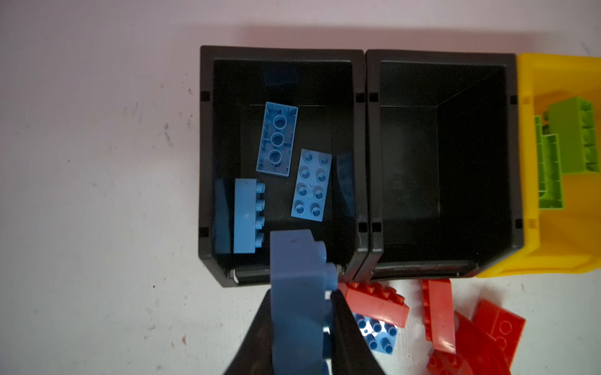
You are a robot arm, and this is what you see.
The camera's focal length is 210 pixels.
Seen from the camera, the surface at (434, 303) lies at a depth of 20.9 cm.
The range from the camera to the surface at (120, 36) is 22.6 cm.
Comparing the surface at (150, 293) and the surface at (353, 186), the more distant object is the surface at (150, 293).
